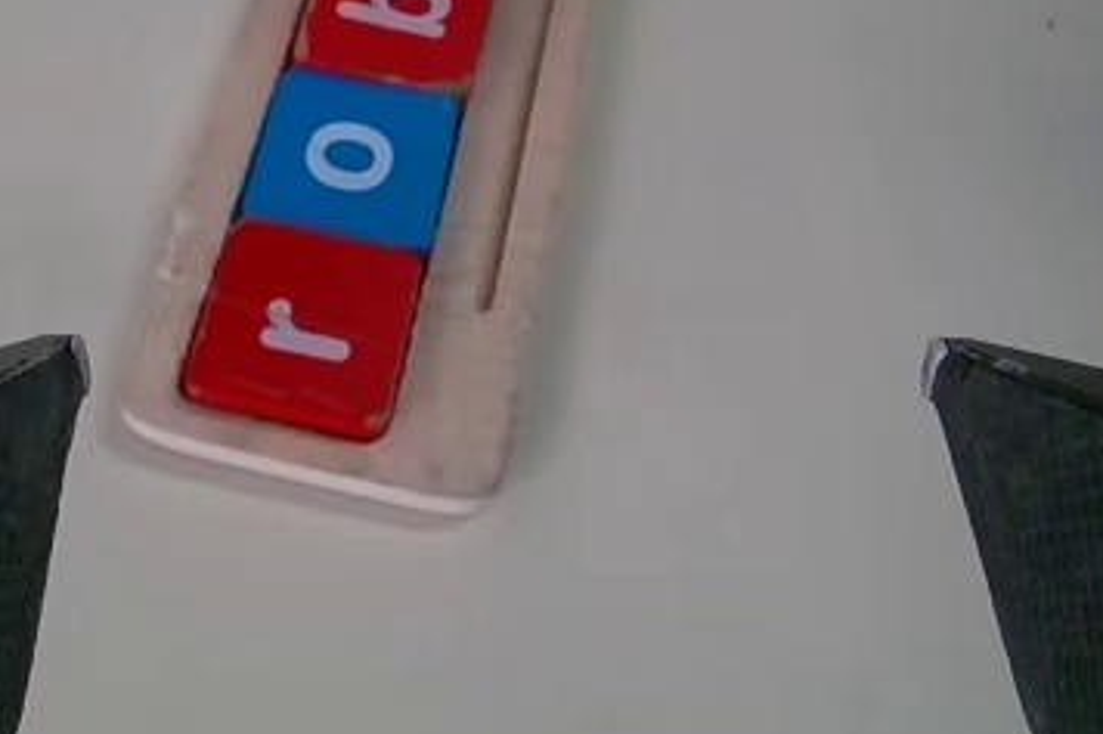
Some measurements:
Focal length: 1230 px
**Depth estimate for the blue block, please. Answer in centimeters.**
20.5 cm

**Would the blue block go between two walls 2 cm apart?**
nope

